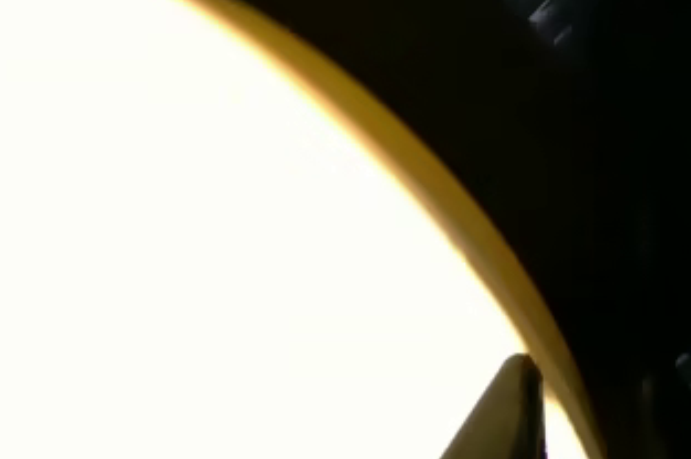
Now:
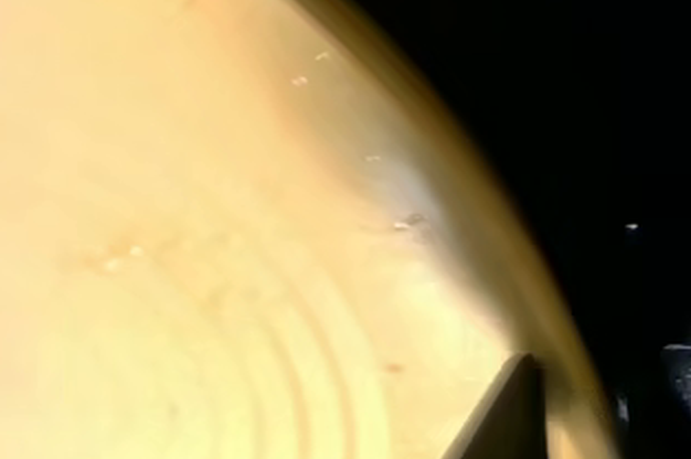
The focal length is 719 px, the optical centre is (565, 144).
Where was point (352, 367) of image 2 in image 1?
out of view
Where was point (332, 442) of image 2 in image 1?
out of view
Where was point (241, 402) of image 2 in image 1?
out of view
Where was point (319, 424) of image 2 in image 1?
out of view
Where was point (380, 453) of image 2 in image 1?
out of view
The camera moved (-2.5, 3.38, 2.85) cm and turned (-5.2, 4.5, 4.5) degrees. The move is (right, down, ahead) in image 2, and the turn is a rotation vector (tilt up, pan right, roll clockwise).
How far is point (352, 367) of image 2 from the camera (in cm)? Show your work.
Match in image 1: out of view, so can't triangulate
Depth by eye ≈ 9.6 cm
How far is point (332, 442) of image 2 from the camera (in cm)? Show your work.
Match in image 1: out of view, so can't triangulate
Depth by eye ≈ 10.4 cm
